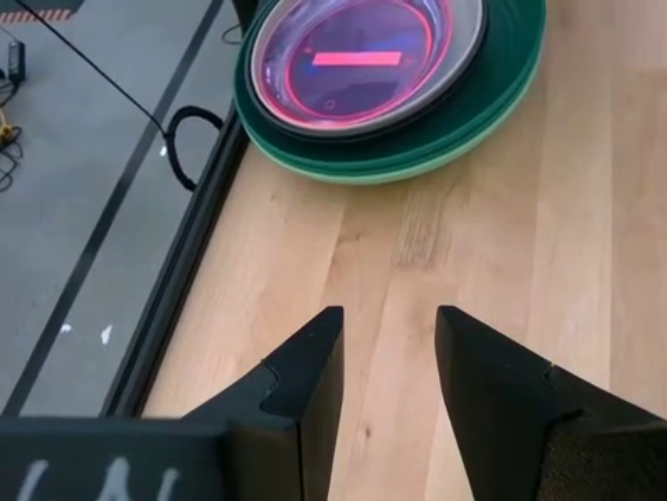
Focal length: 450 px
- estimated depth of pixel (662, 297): 0.27 meters
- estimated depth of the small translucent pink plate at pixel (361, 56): 0.37 meters
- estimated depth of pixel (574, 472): 0.05 meters
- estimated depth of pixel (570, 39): 0.38 meters
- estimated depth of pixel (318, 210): 0.38 meters
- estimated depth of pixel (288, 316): 0.34 meters
